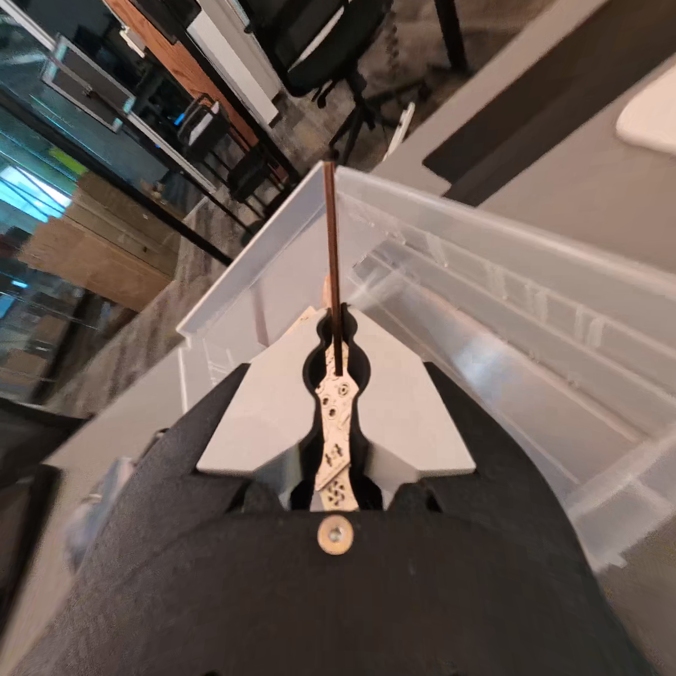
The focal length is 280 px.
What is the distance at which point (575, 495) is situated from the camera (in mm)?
147

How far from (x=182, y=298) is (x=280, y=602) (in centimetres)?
280.4

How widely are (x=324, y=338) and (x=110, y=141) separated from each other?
5.12m

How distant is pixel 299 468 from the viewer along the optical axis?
70 millimetres

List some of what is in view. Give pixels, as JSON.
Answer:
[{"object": "clear plastic bin", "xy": [512, 278]}]

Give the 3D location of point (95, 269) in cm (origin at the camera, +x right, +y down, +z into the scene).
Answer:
(-214.2, -60.1, 250.3)

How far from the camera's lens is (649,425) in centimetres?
13.4

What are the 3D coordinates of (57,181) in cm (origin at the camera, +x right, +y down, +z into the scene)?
(-362.6, -201.9, 366.8)

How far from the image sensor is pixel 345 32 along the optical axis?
4.322 ft

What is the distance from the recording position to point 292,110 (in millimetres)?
3000

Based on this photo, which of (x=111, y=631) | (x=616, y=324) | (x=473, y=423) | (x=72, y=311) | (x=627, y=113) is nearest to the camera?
(x=111, y=631)

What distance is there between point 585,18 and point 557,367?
37.2 cm

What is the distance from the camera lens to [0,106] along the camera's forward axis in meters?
0.93

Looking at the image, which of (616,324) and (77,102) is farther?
(77,102)

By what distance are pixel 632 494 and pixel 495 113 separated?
35.4 centimetres

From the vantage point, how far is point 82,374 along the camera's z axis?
126.26 inches

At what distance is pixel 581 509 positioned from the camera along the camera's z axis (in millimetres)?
139

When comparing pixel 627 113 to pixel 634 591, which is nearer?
pixel 634 591
